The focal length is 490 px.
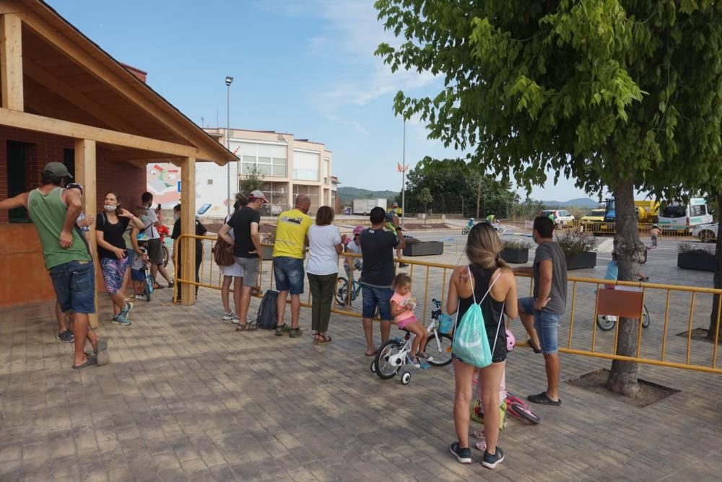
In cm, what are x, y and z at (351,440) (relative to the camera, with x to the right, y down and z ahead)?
(-7, 158, 391)

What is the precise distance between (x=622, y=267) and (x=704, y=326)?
14.9 feet

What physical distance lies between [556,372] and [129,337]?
5.25 meters

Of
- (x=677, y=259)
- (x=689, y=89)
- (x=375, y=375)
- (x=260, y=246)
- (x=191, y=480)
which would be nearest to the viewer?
(x=191, y=480)

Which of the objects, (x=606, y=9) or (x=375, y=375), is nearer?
(x=606, y=9)

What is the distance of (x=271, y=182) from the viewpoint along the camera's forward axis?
5881 cm

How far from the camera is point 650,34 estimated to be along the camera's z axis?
421 centimetres

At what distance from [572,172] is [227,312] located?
528cm

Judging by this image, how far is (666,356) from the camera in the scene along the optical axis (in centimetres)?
680

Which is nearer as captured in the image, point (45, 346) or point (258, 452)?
point (258, 452)

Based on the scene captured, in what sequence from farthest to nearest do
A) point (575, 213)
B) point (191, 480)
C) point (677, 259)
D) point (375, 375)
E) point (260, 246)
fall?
point (575, 213), point (677, 259), point (260, 246), point (375, 375), point (191, 480)

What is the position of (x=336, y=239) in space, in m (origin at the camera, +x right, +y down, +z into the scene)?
(-0.32, -0.01, 6.26)

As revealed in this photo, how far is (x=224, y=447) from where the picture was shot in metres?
3.74

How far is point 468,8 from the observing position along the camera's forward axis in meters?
5.13

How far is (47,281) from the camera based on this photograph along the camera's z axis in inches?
329

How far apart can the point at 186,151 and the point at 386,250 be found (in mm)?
4638

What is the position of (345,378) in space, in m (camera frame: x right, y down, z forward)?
(-0.17, 1.48, 5.31)

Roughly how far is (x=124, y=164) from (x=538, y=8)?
29.1 feet

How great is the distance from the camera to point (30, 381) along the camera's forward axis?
4.88 m

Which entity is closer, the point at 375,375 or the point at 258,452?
the point at 258,452

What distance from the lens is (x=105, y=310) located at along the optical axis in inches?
314

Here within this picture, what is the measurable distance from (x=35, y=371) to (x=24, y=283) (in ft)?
12.1

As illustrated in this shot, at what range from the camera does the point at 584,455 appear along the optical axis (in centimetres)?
380
